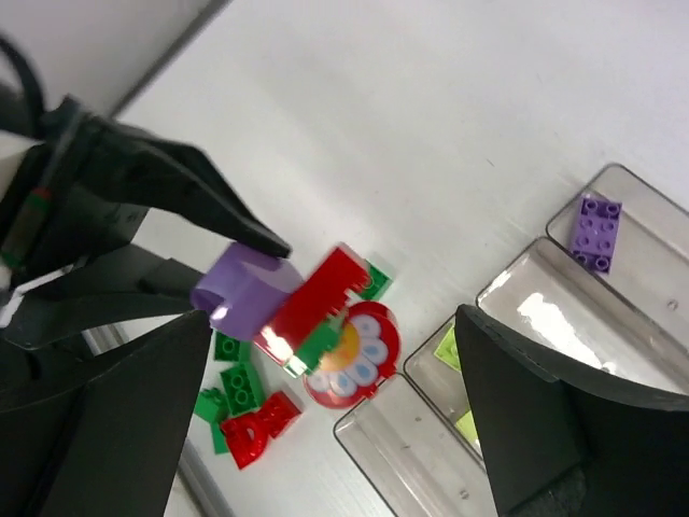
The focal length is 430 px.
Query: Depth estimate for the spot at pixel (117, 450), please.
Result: I'd estimate 9.0 centimetres.
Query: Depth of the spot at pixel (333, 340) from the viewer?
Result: It's roughly 21.1 centimetres from the lens.
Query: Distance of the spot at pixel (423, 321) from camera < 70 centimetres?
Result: Yes.
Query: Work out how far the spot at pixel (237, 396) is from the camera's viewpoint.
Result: About 42.1 centimetres.
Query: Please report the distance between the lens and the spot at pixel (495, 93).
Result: The camera is 42.5 centimetres from the spot at pixel (495, 93).
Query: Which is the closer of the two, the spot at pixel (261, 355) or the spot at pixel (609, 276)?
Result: The spot at pixel (609, 276) is in front.
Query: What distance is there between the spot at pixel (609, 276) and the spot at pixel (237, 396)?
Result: approx 36.2 centimetres
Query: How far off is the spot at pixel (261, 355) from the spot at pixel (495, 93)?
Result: Roughly 35.9 centimetres.
